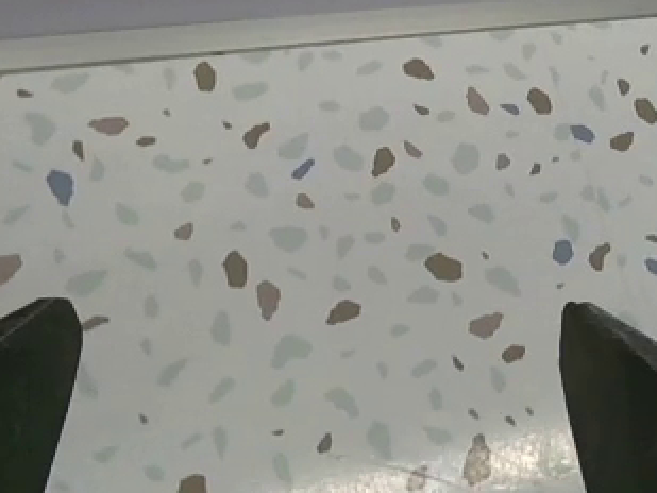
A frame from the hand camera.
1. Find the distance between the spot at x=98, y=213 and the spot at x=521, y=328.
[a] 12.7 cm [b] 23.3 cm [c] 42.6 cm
[b]
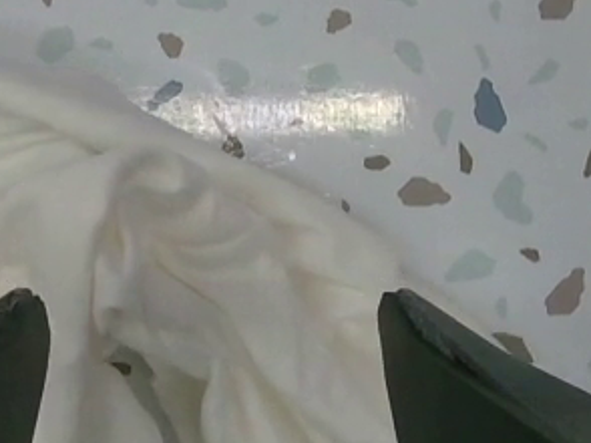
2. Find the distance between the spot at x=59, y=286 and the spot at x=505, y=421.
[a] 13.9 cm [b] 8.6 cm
[a]
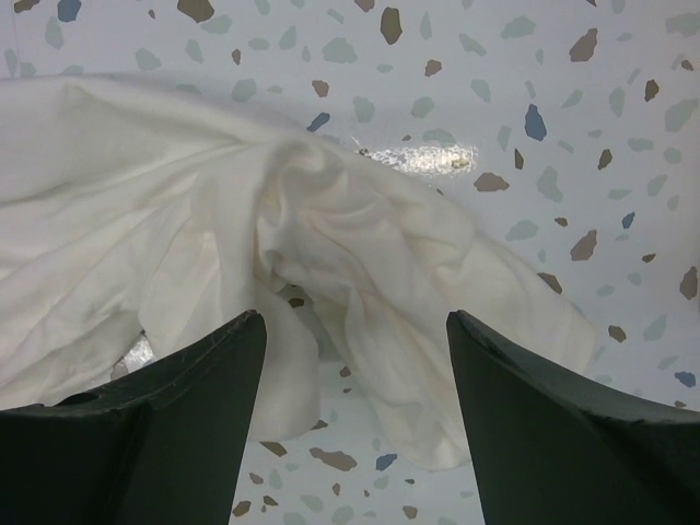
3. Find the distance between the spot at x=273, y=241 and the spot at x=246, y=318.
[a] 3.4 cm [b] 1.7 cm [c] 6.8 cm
[a]
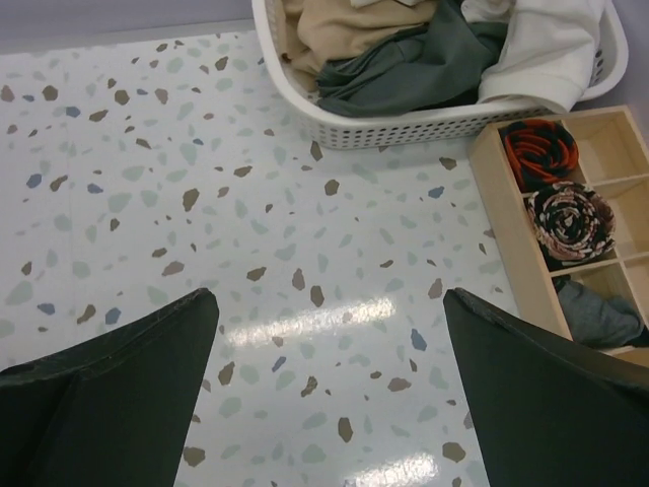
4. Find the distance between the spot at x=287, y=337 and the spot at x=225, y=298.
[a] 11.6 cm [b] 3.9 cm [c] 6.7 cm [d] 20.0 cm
[c]
